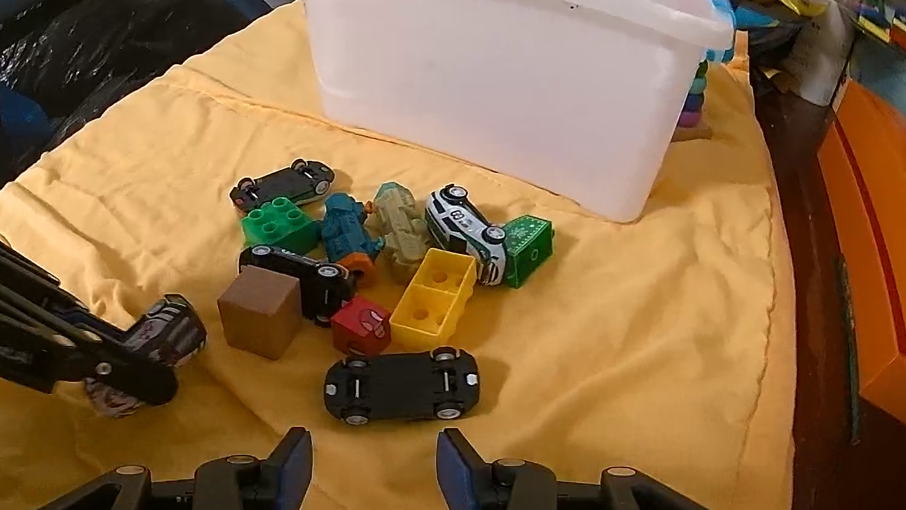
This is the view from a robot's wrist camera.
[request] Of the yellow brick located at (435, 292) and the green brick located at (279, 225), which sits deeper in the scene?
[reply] the green brick
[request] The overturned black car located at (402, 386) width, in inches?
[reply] around 1.1 in
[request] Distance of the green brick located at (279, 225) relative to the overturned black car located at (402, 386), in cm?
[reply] around 11.0 cm
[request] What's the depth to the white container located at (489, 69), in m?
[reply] around 0.219 m
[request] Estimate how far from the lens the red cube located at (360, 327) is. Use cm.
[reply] around 20.6 cm
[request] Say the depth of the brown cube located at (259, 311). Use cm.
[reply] around 20.6 cm
